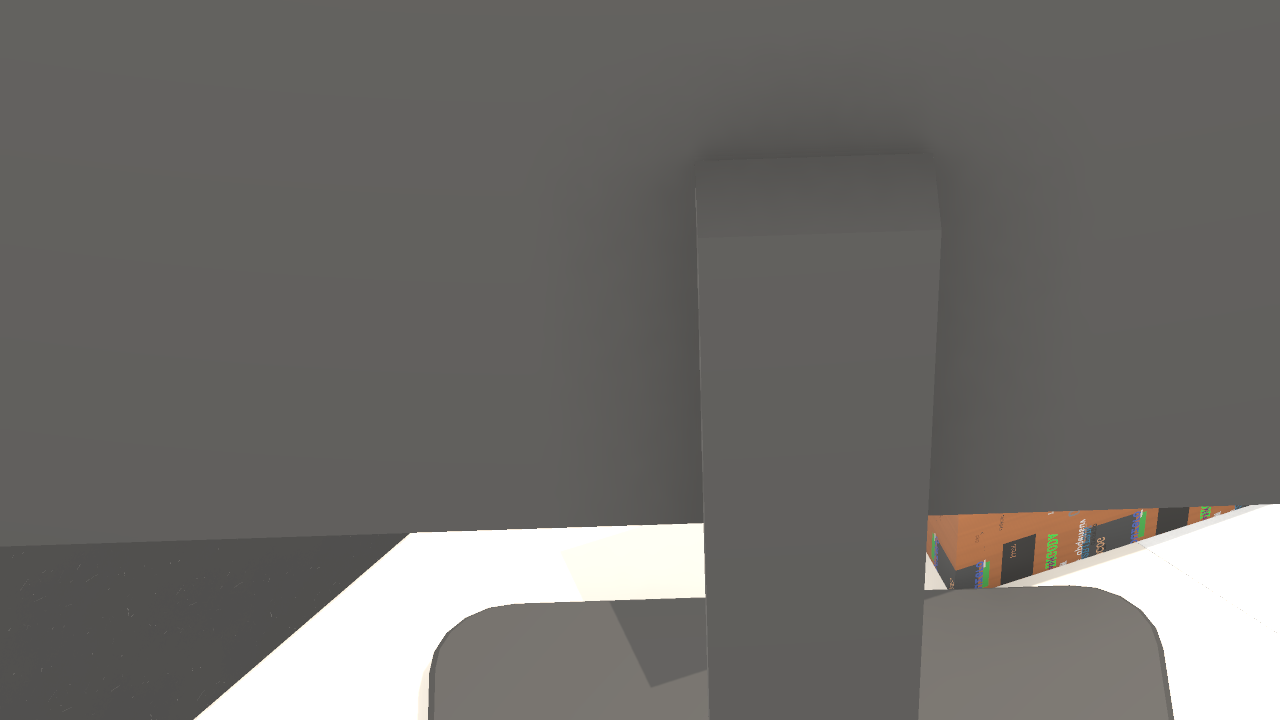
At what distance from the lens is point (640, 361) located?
0.86 m

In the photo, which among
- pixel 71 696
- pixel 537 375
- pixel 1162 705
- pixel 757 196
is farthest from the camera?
pixel 71 696

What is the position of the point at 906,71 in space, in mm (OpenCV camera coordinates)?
(60, -65, 796)

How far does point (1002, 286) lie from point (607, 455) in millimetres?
112

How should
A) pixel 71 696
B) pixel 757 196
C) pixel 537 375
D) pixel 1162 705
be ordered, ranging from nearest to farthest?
pixel 757 196
pixel 537 375
pixel 1162 705
pixel 71 696

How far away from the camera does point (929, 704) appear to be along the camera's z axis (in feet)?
3.42

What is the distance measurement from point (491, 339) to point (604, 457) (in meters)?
0.05

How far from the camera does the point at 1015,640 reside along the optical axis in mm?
1057

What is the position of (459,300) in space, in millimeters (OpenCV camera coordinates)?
(-43, -14, 848)

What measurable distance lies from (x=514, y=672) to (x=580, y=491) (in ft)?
0.55

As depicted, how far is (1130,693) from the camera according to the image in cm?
104.2

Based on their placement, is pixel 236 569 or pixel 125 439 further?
pixel 236 569

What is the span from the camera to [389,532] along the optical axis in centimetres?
91.1

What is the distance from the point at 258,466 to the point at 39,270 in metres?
0.09

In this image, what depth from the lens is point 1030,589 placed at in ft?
3.51

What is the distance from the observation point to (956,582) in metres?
1.07

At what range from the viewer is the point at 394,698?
106.2cm

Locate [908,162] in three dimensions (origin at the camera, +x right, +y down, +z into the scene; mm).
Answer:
(62, -45, 811)

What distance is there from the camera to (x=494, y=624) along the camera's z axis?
3.500ft

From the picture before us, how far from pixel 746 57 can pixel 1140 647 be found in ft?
1.08

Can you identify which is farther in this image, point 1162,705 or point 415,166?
point 1162,705

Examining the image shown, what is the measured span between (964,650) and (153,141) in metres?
0.35

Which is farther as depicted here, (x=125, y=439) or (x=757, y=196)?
(x=125, y=439)
